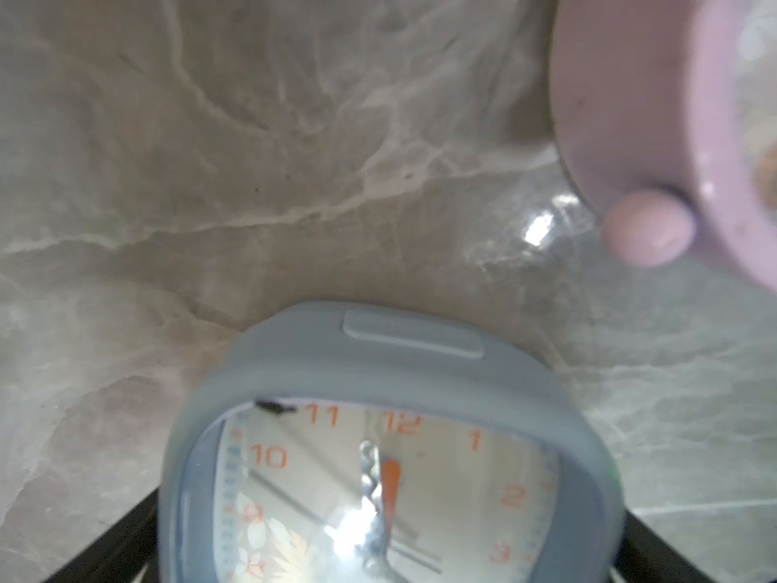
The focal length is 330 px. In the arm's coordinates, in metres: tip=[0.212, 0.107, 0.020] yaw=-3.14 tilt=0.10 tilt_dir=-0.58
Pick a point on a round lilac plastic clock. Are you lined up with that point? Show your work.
Round lilac plastic clock: at (712, 151)
Going straight down, the gripper lands at: (374, 434)
Offset right in the picture ~ 0.043 m
Offset up in the picture ~ 0.083 m
Picture right, in the arm's axes = (cos(yaw), sin(yaw)) = (cos(-3.14), sin(-3.14)) = (-1.000, -0.002)
Picture up, in the arm's axes = (-sin(yaw), cos(yaw)) = (0.002, -1.000)
Move = offset right * picture right + offset up * picture up = 0.043 * (-1.000, -0.002) + 0.083 * (0.002, -1.000) = (-0.043, -0.083) m
Goal = tip + move = (0.212, 0.107) + (-0.043, -0.083) = (0.169, 0.024) m
Length of the move = sqrt((-0.043)**2 + (-0.083)**2) = 0.093 m
Lined up (within 0.02 m)? 0.093 >= 0.02, so no
